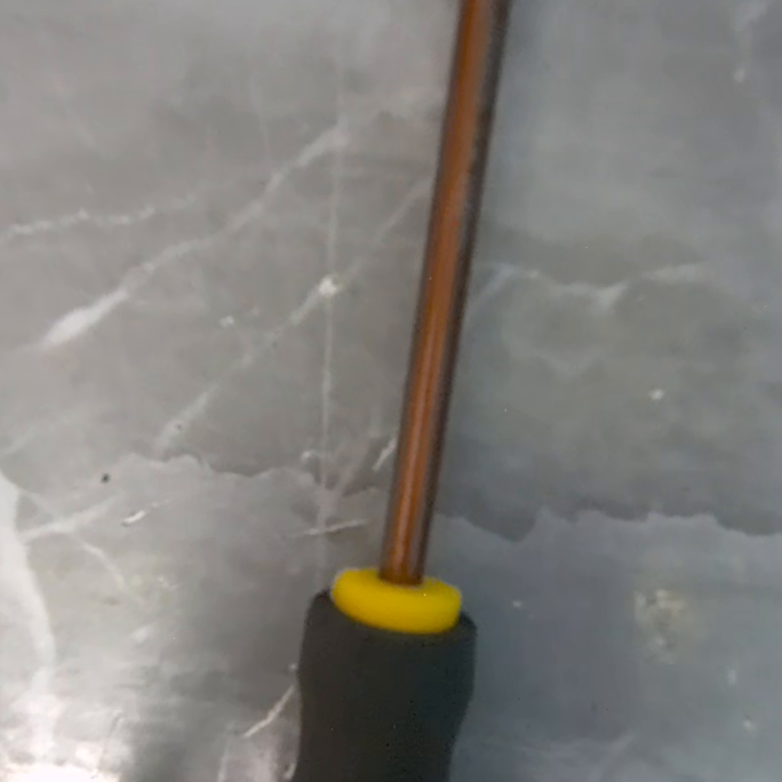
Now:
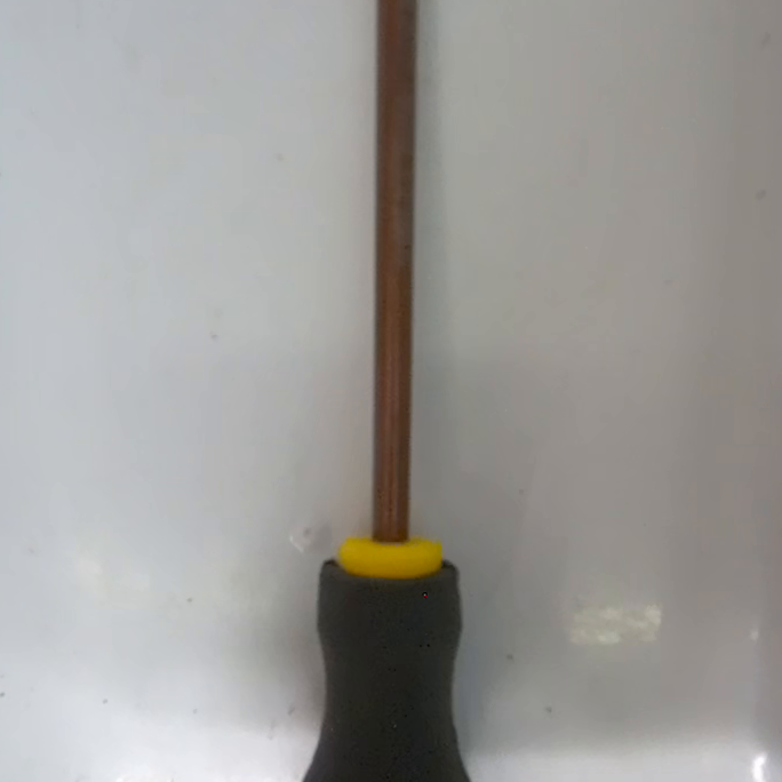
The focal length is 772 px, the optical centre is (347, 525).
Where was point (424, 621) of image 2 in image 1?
moved
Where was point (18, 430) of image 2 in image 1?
out of view
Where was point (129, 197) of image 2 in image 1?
out of view
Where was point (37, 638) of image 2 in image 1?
out of view
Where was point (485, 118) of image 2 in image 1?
out of view
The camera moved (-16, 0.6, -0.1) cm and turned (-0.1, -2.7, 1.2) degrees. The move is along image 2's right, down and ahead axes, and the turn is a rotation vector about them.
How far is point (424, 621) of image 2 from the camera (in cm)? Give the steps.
Match in image 1: it moved, so can't triangulate
Depth ≈ 10.0 cm
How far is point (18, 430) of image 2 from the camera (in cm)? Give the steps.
Match in image 1: out of view, so can't triangulate
Depth ≈ 11.4 cm
